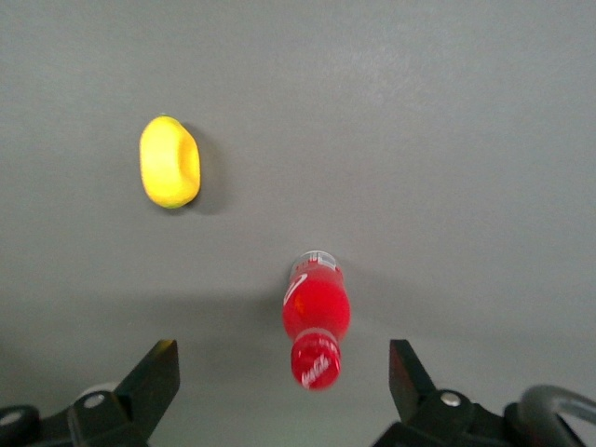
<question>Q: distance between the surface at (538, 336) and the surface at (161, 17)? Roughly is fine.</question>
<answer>Roughly 20 inches</answer>
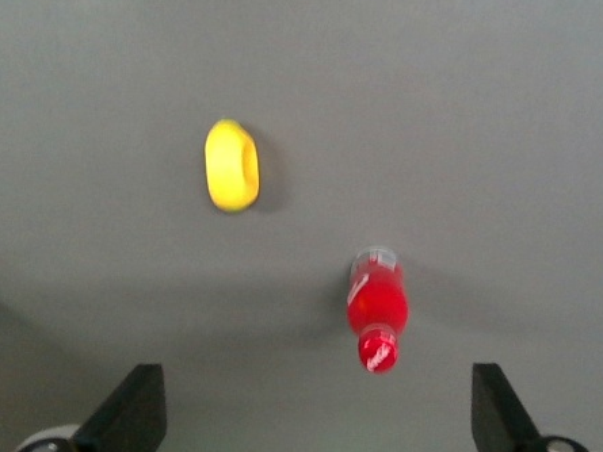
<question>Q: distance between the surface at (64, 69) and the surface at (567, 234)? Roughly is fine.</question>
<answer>Roughly 21 inches</answer>
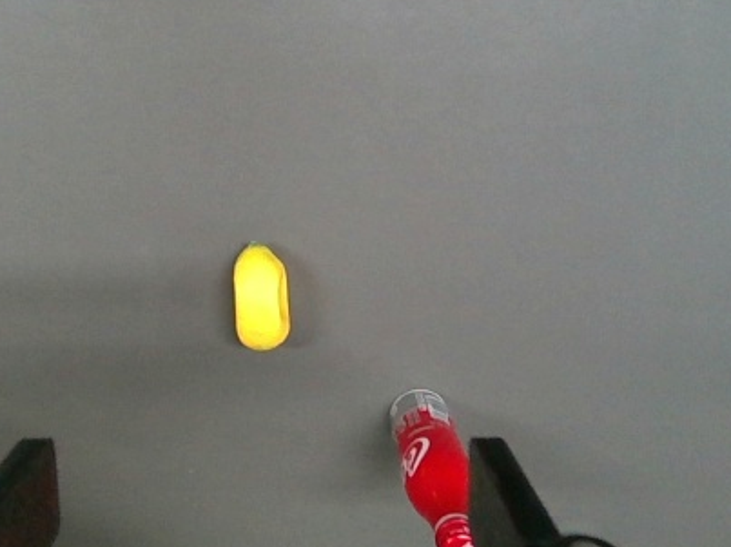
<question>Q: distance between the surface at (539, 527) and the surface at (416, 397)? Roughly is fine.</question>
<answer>Roughly 21 inches</answer>
